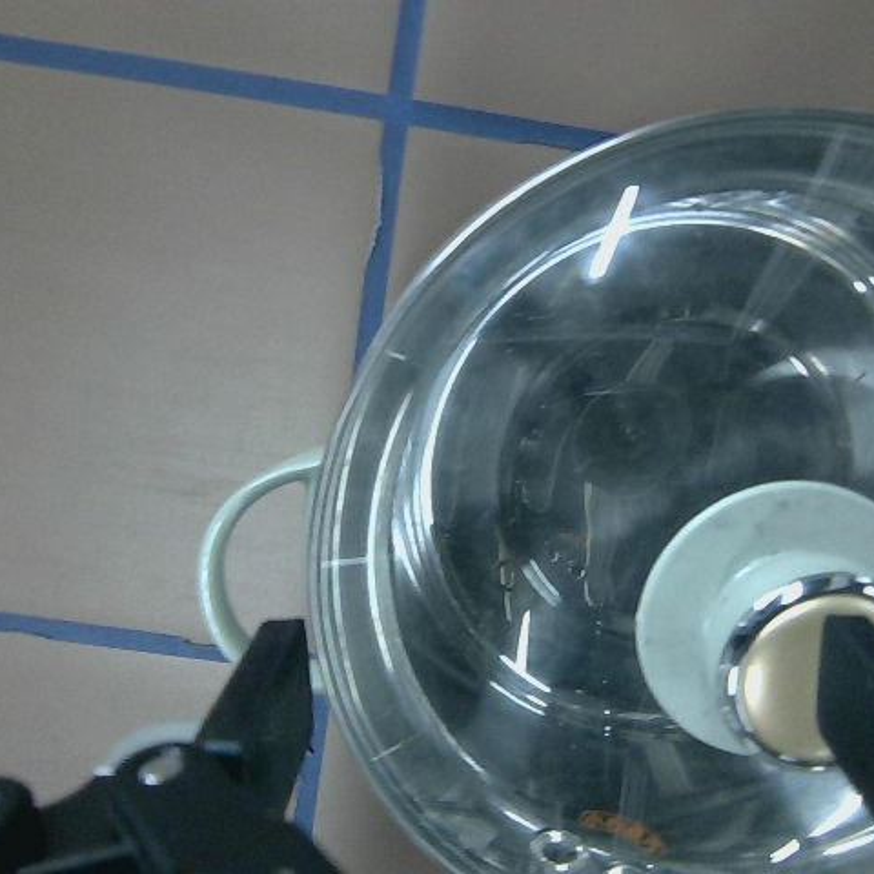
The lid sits 7.1 inches from the gripper's fingertips.
